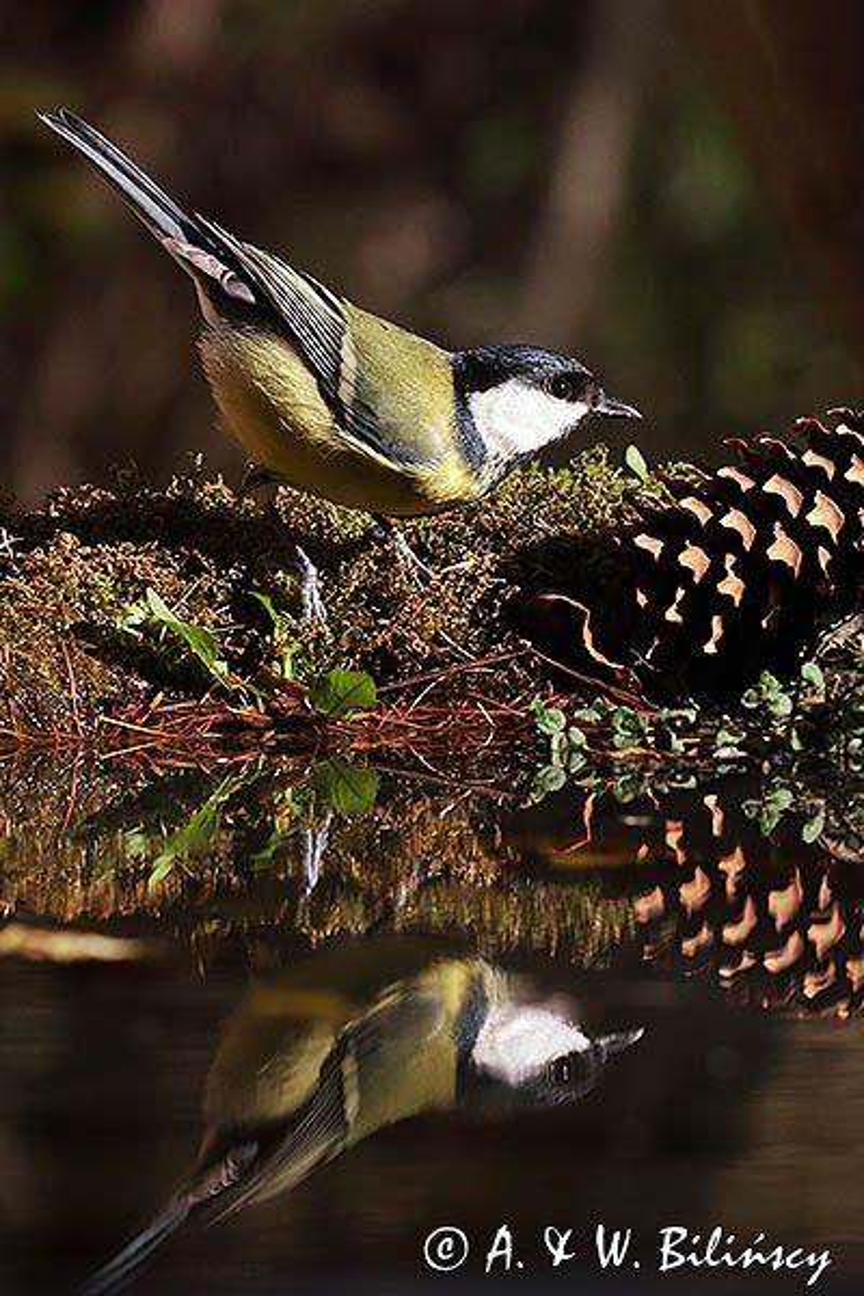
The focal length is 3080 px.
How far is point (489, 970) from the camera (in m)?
0.40
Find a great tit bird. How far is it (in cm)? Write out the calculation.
Location: (351, 372)
Edge pixels: (44, 122), (510, 467)
Size in the image = √((510 − 44)² + (467 − 122)²) = 580 px
Physical size ≈ 11.0 cm
Depth = focal length × physical size ÷ size in the image = 3080 × 11.0 ÷ 580 = 58.4 cm
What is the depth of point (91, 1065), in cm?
36.4
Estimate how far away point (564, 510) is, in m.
0.59
